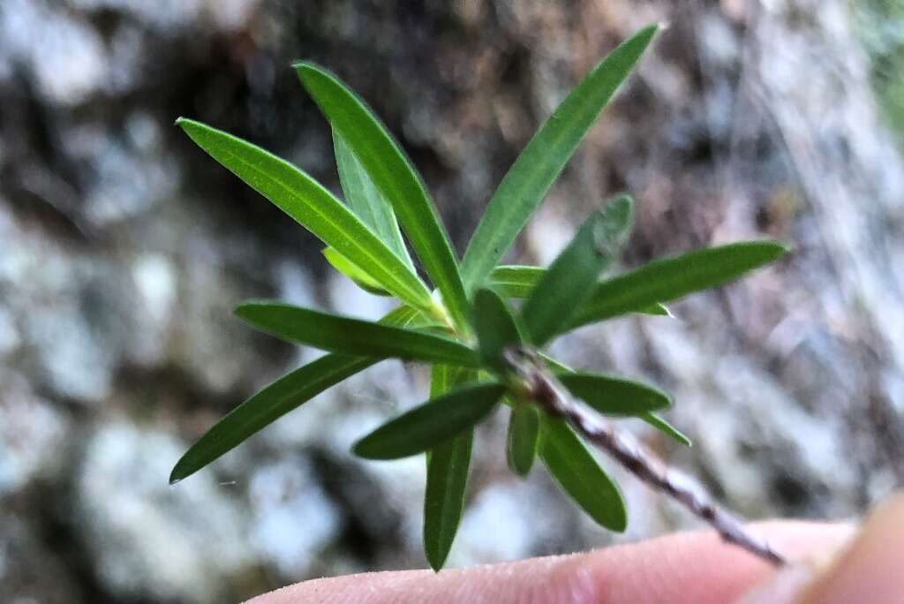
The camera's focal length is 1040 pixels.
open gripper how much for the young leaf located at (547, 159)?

0.004 m.

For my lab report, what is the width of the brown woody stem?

0.002 m.

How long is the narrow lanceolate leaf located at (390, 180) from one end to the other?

0.025 m.

